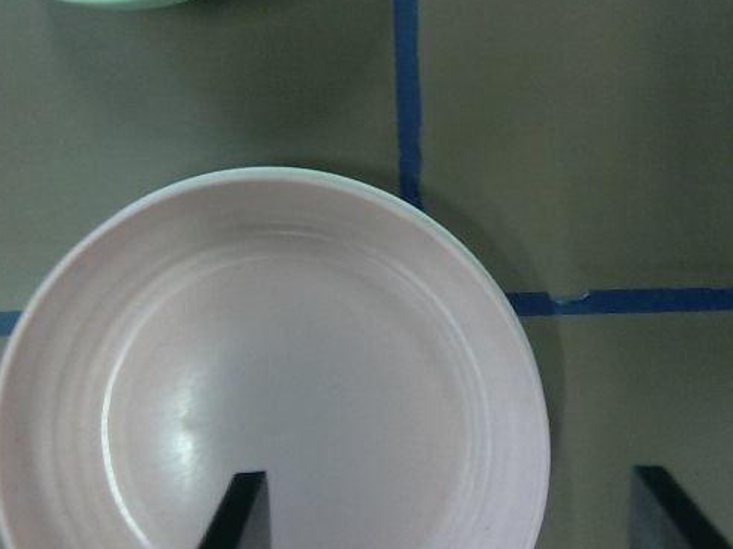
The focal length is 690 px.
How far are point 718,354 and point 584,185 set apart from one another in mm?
92

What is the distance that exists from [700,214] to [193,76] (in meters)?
0.22

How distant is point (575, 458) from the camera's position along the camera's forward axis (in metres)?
0.30

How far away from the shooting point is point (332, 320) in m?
0.29

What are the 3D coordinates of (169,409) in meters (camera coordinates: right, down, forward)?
(-0.083, 0.057, 0.299)

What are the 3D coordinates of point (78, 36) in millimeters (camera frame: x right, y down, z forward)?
(-121, -100, 290)

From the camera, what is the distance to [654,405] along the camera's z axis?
0.962 ft

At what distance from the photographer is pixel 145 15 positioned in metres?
0.29

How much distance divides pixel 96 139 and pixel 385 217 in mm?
129

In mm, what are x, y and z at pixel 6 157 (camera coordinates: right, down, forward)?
(-153, -50, 298)

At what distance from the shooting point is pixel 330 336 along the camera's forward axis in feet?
0.96

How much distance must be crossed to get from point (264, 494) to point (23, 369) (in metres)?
0.17

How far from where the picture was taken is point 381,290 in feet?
0.94

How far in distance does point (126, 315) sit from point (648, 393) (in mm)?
222

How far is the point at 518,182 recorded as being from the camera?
0.29 m

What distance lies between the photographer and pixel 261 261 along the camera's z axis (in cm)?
28.9

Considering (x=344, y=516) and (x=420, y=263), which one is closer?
(x=420, y=263)

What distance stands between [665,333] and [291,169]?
17.1 centimetres

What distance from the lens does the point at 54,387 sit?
285 millimetres
